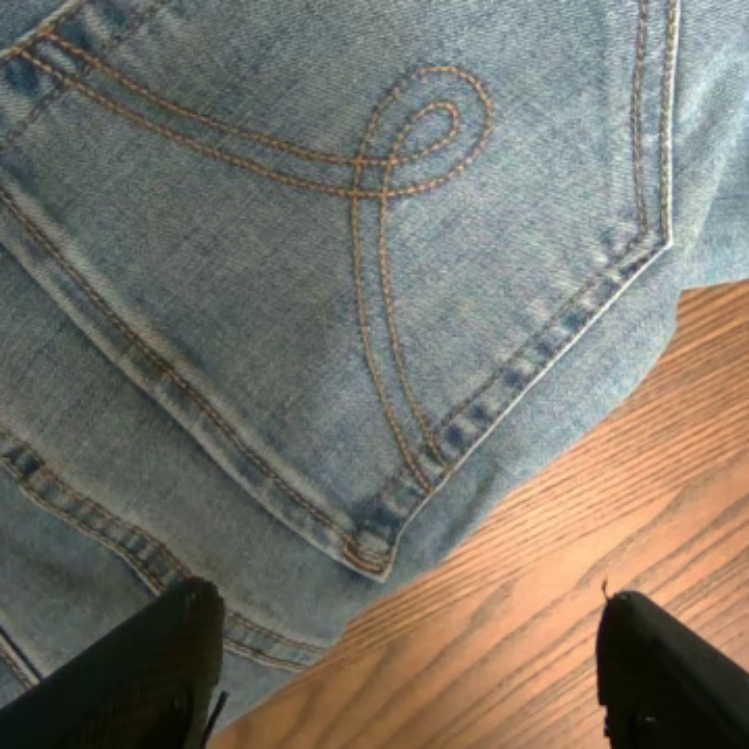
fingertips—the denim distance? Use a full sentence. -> The distance from the fingertips to the denim is 4.8 in.
